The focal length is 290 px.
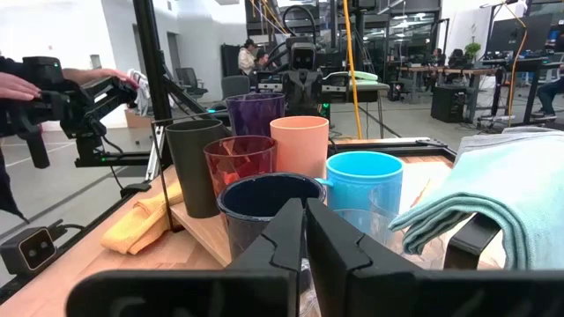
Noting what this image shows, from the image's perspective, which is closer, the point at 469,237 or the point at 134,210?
the point at 469,237

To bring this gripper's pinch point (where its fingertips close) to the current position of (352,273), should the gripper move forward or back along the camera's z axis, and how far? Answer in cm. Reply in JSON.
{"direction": "back", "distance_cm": 5.0}

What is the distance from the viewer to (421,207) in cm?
16.4

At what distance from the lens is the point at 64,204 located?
2632 mm

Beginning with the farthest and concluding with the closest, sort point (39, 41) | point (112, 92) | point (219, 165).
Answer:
point (39, 41) > point (112, 92) > point (219, 165)

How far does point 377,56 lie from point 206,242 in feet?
20.253

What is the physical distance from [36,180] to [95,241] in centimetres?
380.1

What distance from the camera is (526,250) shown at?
0.384 ft

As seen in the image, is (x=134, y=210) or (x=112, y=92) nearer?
(x=134, y=210)

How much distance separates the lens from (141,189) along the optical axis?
2.062ft

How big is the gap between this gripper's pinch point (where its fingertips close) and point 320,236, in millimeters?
28

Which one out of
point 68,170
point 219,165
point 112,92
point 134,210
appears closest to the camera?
point 219,165

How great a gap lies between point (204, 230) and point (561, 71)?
535.3 cm

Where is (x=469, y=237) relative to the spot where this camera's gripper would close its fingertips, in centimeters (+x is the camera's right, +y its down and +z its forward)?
(6.8, 1.3, 1.0)

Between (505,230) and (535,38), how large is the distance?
482.2cm

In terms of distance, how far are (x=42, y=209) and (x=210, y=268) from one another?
3.030 metres

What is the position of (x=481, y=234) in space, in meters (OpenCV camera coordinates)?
(0.084, 0.031, 0.119)

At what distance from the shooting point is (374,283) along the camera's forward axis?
4.9cm

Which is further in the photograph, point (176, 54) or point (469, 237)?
point (176, 54)

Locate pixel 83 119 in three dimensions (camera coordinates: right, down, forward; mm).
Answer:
(-532, -113, 766)

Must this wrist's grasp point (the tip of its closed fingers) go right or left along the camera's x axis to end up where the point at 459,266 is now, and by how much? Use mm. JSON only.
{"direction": "right", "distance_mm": 65}

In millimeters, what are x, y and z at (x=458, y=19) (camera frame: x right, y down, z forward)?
(3225, -2558, 5131)

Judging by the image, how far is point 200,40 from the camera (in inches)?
216.14

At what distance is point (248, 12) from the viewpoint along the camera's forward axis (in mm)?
5262

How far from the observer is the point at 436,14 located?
5.300 meters

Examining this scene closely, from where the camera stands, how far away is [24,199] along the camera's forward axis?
9.119 feet
